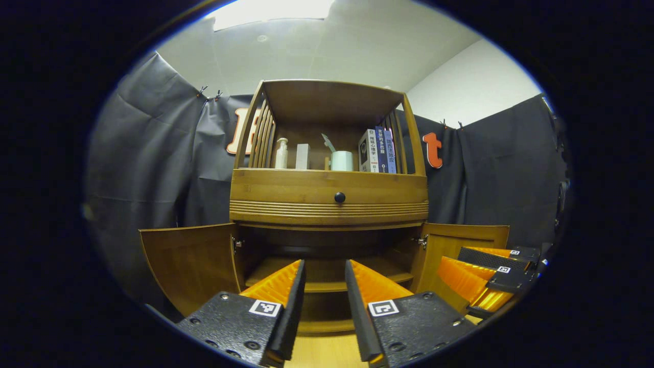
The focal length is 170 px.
distance from camera to the point at x=426, y=285, in centimetres?
29.6 centimetres

Which one is closer up, the point at x=287, y=245 or the point at x=452, y=135?
The point at x=287, y=245

Which one is more in the foreground, the point at x=272, y=165 or the point at x=393, y=293?
The point at x=393, y=293

Relative to the camera, is the point at x=232, y=83 nearer than the point at x=368, y=132?
No

